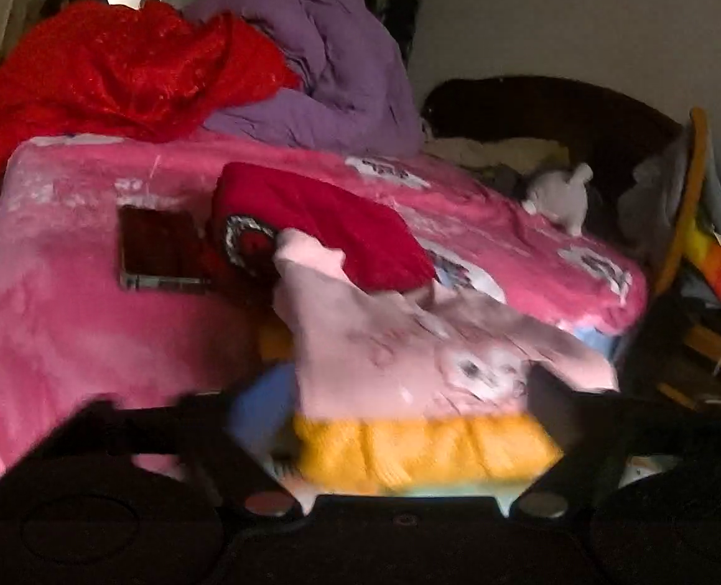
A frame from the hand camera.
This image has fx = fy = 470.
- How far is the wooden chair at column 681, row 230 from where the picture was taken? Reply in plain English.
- The z-distance from the camera to the wooden chair at column 681, row 230 is 97.9 centimetres.
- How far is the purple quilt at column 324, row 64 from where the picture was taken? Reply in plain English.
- The z-distance from the camera to the purple quilt at column 324, row 64 is 95.8 centimetres.
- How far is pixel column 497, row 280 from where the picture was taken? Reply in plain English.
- The z-distance from the camera to pixel column 497, row 280 is 59.0 centimetres.
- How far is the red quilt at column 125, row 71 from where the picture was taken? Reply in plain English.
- The z-distance from the camera to the red quilt at column 125, row 71 is 63.6 centimetres.
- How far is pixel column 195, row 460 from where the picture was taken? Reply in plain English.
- The z-distance from the camera to pixel column 195, row 460 is 7.7 centimetres.
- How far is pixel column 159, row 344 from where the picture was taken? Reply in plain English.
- The z-distance from the camera to pixel column 159, row 344 is 33.0 centimetres.
